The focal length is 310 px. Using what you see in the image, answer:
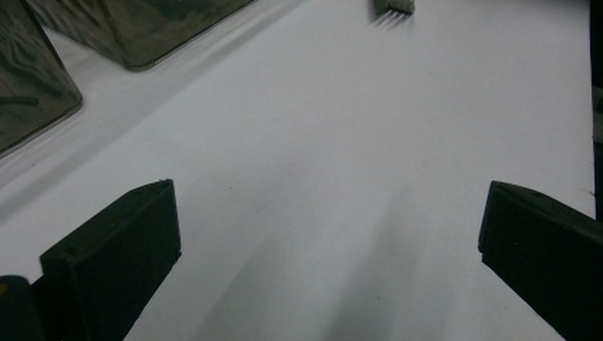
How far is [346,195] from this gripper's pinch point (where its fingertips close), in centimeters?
4.2

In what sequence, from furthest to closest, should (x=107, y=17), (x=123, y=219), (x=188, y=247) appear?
(x=107, y=17) > (x=188, y=247) > (x=123, y=219)

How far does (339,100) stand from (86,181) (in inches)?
5.62

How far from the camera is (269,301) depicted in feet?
0.395

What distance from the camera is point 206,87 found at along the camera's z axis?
188 mm

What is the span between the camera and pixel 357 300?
0.407 feet

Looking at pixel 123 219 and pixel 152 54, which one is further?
pixel 152 54

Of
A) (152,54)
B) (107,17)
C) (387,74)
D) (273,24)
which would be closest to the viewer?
(107,17)

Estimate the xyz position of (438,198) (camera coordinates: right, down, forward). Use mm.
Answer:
(70, 14, 158)

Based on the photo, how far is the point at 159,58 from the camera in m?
0.196

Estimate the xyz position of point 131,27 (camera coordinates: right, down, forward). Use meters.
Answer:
(-0.095, -0.080, 0.170)

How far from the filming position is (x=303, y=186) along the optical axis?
153 millimetres

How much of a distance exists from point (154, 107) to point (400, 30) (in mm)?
198

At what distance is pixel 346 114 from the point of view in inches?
7.34

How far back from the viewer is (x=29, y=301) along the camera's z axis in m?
0.047

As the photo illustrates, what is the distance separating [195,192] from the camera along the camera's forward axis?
0.145m

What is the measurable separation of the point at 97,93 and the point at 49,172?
56mm

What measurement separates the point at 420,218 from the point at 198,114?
13.1 cm

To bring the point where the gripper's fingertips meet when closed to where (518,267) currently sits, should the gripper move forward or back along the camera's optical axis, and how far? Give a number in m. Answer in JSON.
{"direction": "back", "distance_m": 0.038}

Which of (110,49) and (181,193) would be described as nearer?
(181,193)

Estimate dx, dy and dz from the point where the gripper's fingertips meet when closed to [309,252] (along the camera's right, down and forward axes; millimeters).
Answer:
(-6, 28, 20)

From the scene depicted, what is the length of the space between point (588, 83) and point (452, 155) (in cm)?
15.5

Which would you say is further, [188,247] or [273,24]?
[273,24]

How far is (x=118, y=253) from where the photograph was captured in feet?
0.203

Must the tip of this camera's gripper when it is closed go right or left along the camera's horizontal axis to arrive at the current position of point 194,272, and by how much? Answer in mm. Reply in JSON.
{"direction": "left", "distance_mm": 53}

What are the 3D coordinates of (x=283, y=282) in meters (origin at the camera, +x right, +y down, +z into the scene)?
(-0.007, 0.045, 0.125)

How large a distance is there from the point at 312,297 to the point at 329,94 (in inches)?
4.86
